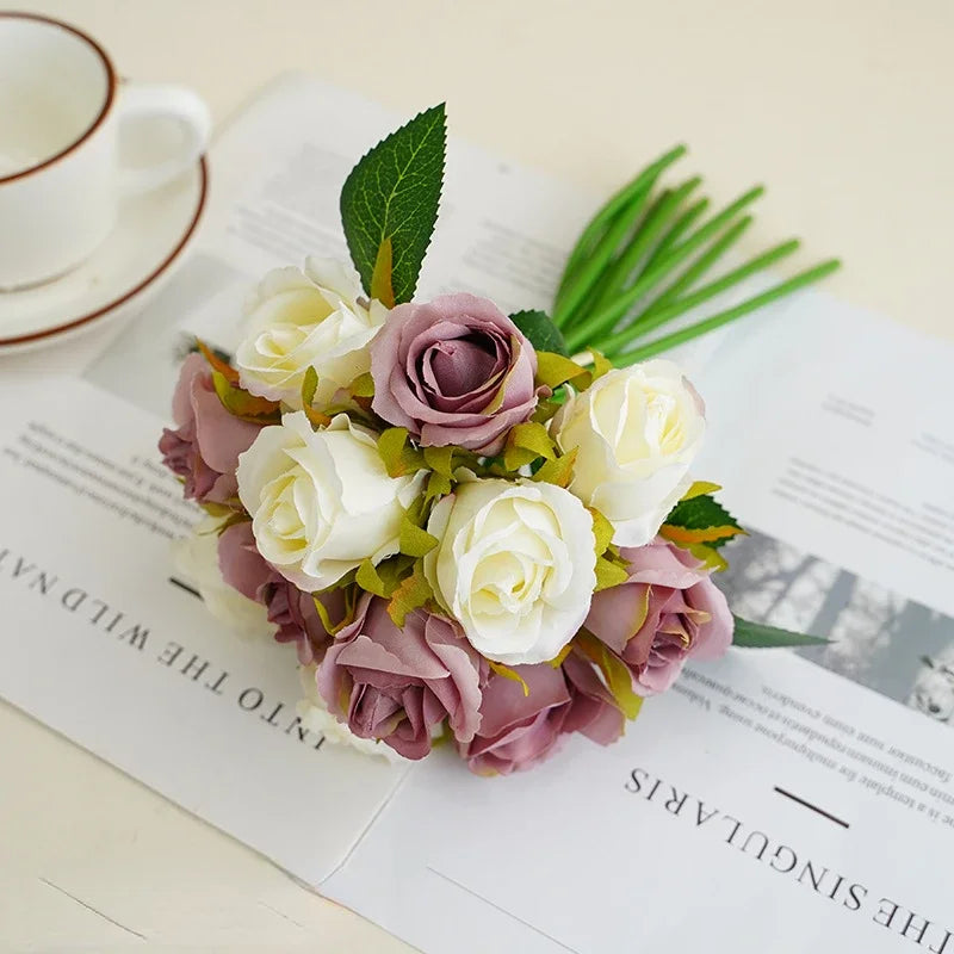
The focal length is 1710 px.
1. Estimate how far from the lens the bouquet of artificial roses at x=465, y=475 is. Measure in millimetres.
459 mm
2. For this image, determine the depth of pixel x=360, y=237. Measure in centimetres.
49.4 cm
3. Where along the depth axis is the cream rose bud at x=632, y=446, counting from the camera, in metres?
0.451 m
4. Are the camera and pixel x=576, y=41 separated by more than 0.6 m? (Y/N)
Y
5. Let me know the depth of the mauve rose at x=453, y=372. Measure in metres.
0.446 m
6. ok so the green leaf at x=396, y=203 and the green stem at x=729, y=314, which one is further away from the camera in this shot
the green stem
